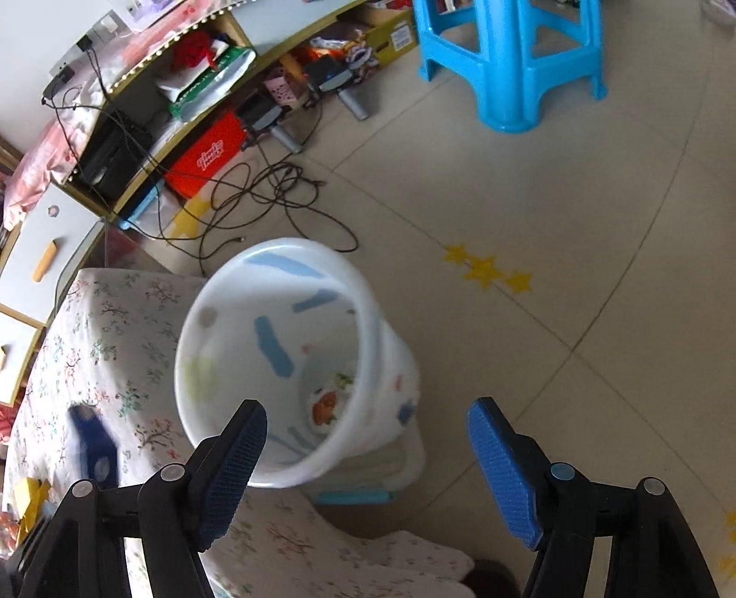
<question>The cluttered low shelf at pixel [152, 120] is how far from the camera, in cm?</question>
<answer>59.7cm</answer>
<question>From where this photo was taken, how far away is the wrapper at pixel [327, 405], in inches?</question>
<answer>14.1in</answer>
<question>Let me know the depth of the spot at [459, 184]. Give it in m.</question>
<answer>0.541m</answer>
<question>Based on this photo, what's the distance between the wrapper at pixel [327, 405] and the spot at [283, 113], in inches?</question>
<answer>27.7in</answer>
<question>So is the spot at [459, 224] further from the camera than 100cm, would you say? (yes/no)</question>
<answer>No</answer>
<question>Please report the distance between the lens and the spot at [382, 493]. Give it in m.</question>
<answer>0.313m</answer>
